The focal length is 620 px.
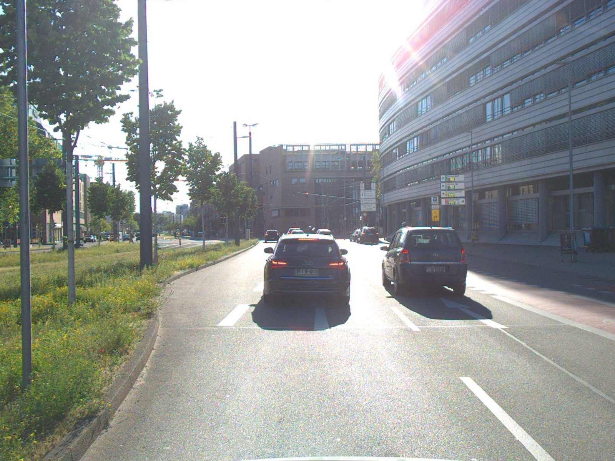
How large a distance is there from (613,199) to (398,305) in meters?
26.6

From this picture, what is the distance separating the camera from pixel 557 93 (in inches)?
1474

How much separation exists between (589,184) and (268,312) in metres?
30.9

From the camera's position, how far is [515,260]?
29.9 meters

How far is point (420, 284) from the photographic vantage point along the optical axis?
47.2 ft

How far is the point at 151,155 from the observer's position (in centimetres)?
1982

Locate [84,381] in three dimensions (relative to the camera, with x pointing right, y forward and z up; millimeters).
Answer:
(-1797, 5057, -1160)

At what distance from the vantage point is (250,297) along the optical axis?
47.8ft

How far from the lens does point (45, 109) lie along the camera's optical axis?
10.7 metres

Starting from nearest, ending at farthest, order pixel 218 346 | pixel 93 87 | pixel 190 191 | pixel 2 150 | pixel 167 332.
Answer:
pixel 218 346, pixel 167 332, pixel 93 87, pixel 190 191, pixel 2 150

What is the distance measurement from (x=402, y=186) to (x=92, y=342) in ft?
210

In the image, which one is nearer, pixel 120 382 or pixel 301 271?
pixel 120 382

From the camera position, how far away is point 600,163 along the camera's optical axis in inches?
1318

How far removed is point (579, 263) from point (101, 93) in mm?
22012

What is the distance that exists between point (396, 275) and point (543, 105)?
92.1 feet

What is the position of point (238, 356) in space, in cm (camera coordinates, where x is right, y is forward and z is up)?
(-85, 765, -148)

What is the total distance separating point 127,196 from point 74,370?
64.5 metres

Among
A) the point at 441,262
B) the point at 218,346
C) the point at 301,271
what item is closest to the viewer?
the point at 218,346

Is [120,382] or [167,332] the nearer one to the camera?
[120,382]

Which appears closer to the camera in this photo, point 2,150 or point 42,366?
point 42,366

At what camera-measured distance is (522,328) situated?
32.5 feet

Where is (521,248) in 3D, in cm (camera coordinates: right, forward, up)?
(1351, 3874, -110)

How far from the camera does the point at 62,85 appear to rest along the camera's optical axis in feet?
34.7
